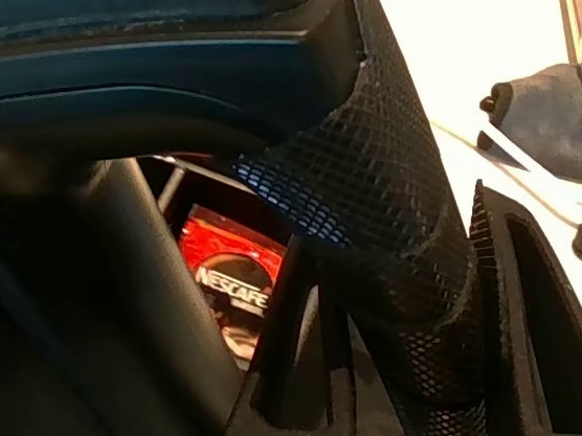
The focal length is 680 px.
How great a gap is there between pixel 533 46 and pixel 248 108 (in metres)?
0.633

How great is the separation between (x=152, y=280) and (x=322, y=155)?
0.149 feet

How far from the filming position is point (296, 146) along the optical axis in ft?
0.241

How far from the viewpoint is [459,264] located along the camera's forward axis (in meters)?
0.090

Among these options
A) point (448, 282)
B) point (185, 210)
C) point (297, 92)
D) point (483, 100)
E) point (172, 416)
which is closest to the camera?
point (297, 92)

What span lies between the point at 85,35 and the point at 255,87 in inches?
0.71

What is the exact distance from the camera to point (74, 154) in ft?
0.264

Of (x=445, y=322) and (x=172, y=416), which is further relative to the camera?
(x=172, y=416)

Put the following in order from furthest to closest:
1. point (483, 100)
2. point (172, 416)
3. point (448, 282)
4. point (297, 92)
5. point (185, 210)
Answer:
1. point (483, 100)
2. point (185, 210)
3. point (172, 416)
4. point (448, 282)
5. point (297, 92)

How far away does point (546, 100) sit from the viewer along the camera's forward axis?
0.517 m

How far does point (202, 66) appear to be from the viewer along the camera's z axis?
2.70 inches

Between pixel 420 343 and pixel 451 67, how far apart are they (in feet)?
1.734

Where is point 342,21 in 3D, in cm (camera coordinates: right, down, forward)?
(0.6, -2.0, 7.0)

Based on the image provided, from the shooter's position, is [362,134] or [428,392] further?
[428,392]

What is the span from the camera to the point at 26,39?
7.2cm

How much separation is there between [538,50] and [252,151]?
0.626 metres

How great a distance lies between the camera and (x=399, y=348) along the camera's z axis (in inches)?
3.80

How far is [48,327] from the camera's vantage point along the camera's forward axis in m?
0.093

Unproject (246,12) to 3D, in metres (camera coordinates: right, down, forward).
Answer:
(-0.004, -0.020, 0.068)

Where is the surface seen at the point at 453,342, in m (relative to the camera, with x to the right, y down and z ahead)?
(0.024, 0.018, 0.096)

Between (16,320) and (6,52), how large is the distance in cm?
3.6

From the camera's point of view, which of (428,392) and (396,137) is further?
(428,392)

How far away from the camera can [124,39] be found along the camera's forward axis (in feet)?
0.226
